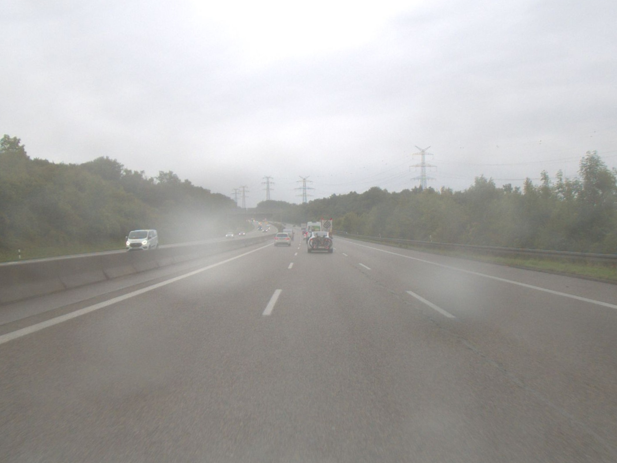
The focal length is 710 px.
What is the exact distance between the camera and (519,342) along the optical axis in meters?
10.1

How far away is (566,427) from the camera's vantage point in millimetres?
5682

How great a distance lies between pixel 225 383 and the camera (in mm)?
7404

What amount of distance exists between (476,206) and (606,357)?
50.8 meters

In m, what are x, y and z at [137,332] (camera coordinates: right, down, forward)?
(-2.66, 1.49, 11.05)

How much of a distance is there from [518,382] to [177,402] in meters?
3.52

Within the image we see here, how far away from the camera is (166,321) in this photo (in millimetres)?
12239

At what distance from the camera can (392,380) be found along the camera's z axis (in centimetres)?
755

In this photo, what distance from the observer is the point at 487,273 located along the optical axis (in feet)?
88.1

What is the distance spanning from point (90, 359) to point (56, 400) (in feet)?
7.05

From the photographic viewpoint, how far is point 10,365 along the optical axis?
8127mm

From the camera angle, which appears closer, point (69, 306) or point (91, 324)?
point (91, 324)

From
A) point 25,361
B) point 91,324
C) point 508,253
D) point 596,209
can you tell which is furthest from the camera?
point 508,253

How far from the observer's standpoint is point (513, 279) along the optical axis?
23683mm

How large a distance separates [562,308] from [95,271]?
13714 millimetres

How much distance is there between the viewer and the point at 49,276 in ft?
59.1

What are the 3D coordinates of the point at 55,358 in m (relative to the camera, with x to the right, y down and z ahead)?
(-3.05, 1.46, 8.59)

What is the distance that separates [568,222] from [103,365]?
3469 cm

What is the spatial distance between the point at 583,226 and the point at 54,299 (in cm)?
2895

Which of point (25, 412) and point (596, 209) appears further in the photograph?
point (596, 209)

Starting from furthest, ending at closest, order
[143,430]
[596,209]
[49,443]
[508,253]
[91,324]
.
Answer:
[508,253]
[596,209]
[91,324]
[143,430]
[49,443]

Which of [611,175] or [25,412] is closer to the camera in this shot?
[25,412]

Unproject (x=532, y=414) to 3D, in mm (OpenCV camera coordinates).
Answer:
(1941, 1507, 6153)
